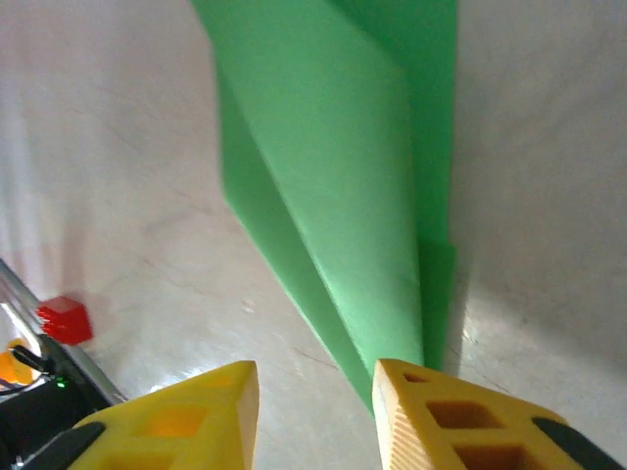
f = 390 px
If I'm looking through this camera, how far away is the layered paper plane at pixel (343, 176)?
12.7 cm
I want the depth gap: how far behind the surface at (401, 158) is the surface at (84, 244)?
18.5 cm
Seen from the camera, which is farther off, the surface at (612, 170) or the surface at (436, 270)?
The surface at (436, 270)
